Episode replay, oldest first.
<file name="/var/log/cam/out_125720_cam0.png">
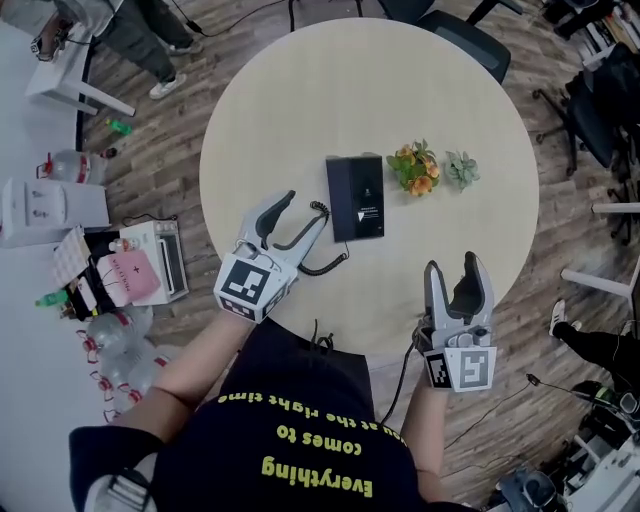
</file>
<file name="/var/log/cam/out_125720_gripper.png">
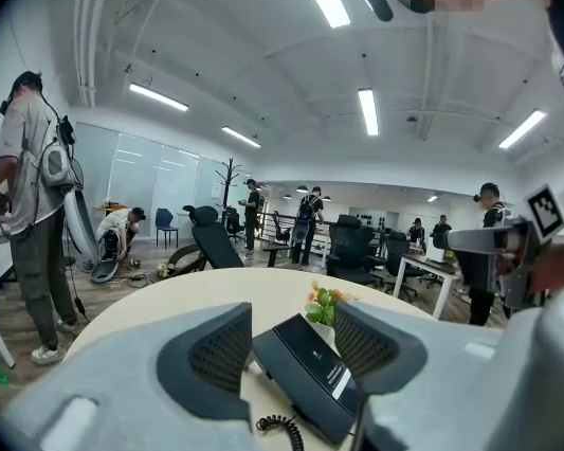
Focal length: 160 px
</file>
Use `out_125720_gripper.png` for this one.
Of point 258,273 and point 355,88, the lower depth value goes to point 258,273.
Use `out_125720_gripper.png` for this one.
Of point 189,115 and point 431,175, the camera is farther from point 189,115.
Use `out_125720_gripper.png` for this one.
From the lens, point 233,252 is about one hundred twenty-nine centimetres away.
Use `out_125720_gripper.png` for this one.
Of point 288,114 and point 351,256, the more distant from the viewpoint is point 288,114.
